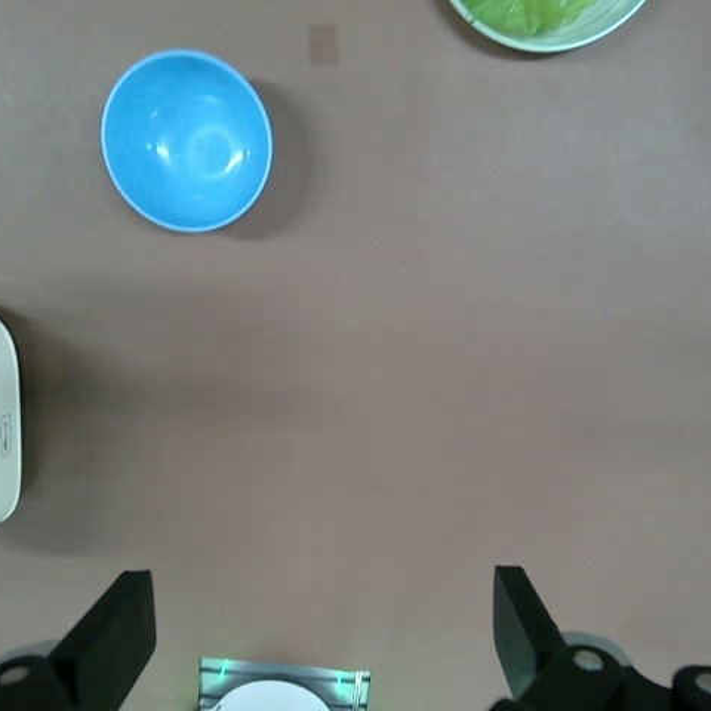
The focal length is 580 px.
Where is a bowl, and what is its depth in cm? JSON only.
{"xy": [185, 125], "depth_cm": 48.6}
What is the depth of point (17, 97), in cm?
48.9
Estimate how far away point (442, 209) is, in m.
0.513
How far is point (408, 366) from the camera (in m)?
0.552
